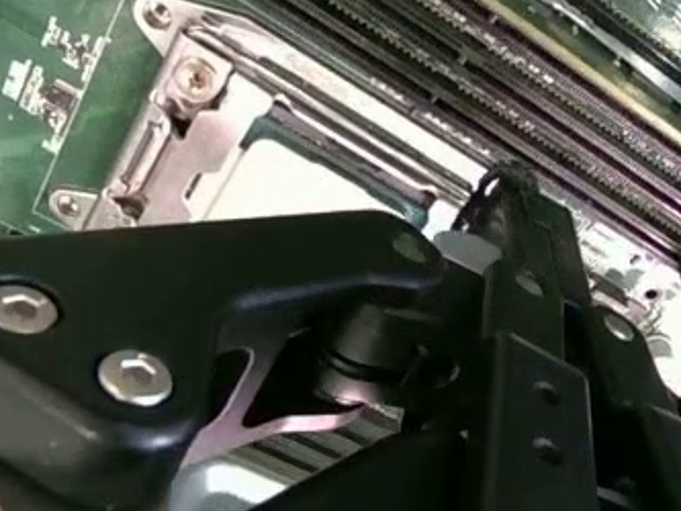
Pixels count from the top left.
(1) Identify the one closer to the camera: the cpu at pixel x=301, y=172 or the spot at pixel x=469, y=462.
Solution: spot at pixel x=469, y=462
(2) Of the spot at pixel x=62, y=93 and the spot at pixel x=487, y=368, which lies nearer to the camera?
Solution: spot at pixel x=487, y=368
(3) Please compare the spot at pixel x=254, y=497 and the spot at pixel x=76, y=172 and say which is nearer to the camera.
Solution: spot at pixel x=76, y=172
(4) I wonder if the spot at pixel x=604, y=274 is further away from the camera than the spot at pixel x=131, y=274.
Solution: Yep
